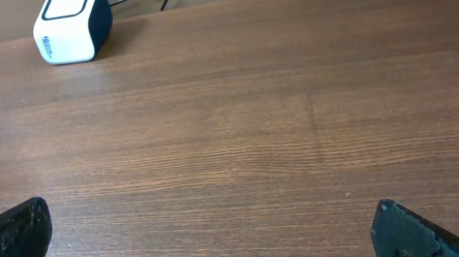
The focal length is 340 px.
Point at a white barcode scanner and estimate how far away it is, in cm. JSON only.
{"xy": [73, 22], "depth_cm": 46.7}
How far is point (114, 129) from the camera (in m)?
0.356
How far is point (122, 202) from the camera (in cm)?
27.8
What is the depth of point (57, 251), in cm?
25.3
